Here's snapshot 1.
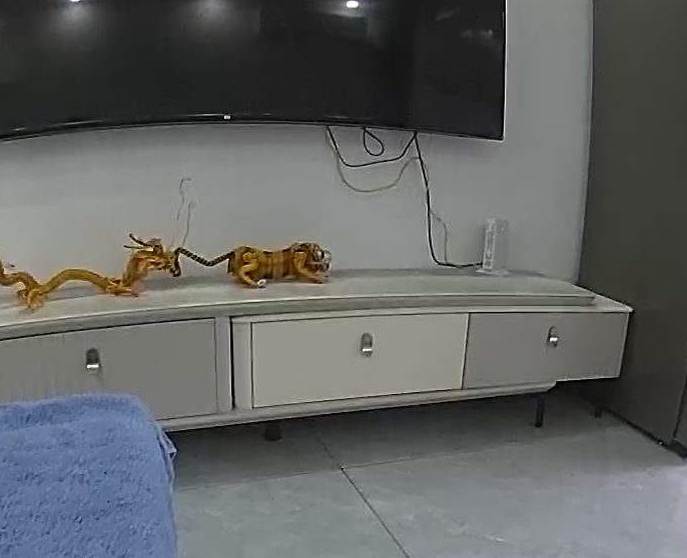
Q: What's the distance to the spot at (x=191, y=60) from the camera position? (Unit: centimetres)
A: 143
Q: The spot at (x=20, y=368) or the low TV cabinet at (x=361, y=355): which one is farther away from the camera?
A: low TV cabinet at (x=361, y=355)
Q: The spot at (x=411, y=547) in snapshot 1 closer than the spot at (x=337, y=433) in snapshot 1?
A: Yep.
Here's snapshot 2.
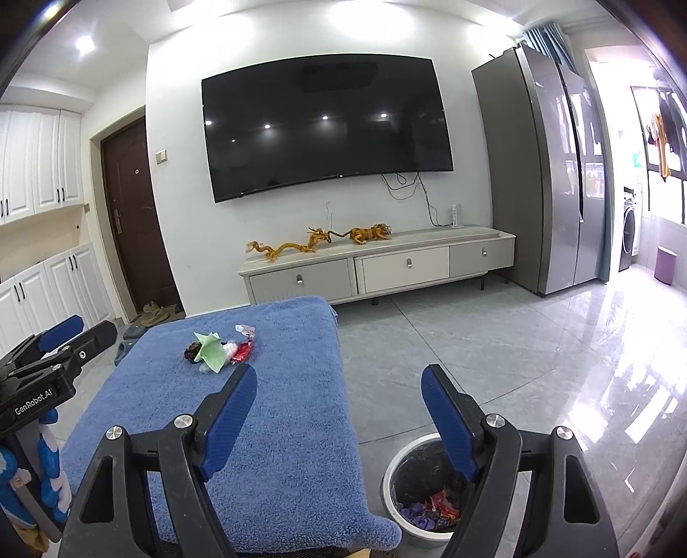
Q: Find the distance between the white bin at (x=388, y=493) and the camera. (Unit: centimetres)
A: 37
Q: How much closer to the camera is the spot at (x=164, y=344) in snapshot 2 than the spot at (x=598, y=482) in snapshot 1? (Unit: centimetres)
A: 81
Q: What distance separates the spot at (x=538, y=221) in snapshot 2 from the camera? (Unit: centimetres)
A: 128
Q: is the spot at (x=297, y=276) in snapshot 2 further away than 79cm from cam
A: Yep.
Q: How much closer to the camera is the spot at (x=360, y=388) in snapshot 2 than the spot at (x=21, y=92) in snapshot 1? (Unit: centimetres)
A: 27
